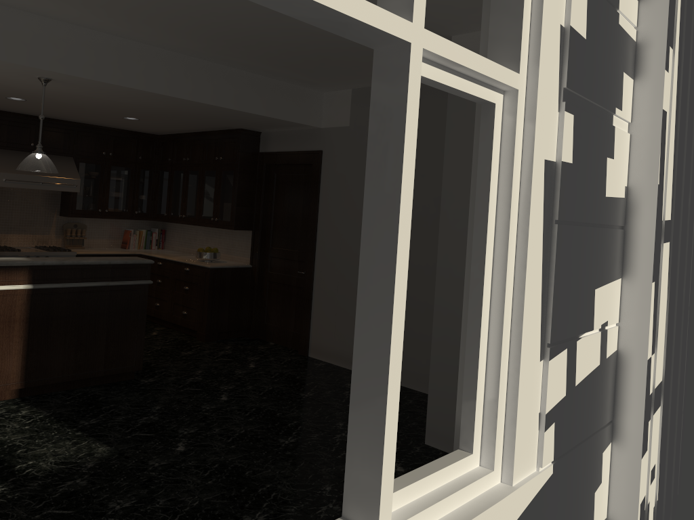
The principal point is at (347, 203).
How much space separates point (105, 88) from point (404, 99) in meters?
4.15

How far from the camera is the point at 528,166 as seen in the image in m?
2.45

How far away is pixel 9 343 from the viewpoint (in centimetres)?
462

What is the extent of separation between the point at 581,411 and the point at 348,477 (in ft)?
4.88

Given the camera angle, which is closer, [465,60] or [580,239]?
[465,60]

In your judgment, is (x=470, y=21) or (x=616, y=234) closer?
(x=616, y=234)

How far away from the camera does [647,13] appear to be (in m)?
3.31

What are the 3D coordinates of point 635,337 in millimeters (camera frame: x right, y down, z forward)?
(1569, 730, 3255)

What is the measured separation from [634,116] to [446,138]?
4.52 feet

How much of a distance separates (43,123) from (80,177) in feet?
2.70

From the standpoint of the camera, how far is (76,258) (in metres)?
5.10

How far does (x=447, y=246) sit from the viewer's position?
433 centimetres

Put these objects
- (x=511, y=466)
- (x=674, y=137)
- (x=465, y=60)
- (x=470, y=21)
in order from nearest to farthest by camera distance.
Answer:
(x=465, y=60) < (x=511, y=466) < (x=674, y=137) < (x=470, y=21)

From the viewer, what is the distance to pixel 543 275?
2.56m

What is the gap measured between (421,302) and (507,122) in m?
3.52

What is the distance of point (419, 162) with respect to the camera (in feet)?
19.2

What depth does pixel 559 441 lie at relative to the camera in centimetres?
270

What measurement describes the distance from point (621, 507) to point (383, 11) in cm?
301

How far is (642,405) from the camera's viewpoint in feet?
10.5

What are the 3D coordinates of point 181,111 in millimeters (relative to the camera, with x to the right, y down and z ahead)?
(-1744, -970, 6296)

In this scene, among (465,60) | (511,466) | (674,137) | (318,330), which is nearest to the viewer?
(465,60)

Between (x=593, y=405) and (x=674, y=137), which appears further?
(x=674, y=137)

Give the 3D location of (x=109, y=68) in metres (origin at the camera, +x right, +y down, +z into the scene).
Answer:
(-1.99, -1.14, 5.01)
